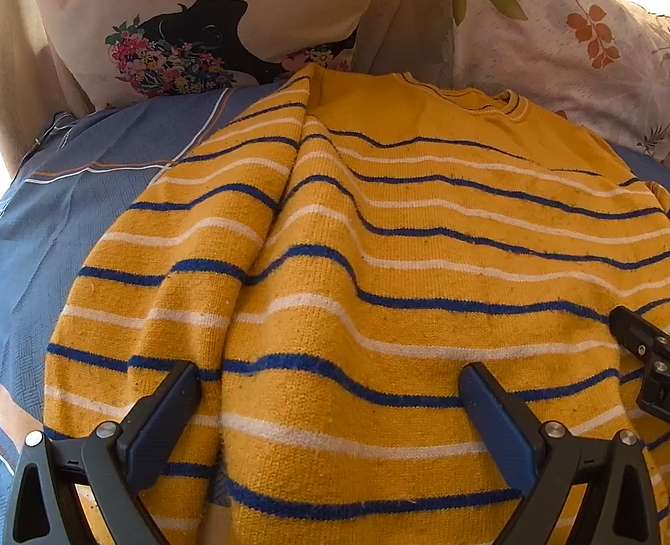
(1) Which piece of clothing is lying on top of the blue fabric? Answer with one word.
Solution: sweater
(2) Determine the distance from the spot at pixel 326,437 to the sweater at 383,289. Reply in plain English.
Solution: The spot at pixel 326,437 and the sweater at 383,289 are 0.070m apart.
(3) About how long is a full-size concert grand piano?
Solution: A full-size concert grand piano is about 2.7 meters (9 feet) long.
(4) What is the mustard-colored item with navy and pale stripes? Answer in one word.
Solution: sweater
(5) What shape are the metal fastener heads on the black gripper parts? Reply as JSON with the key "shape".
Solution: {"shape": "round"}
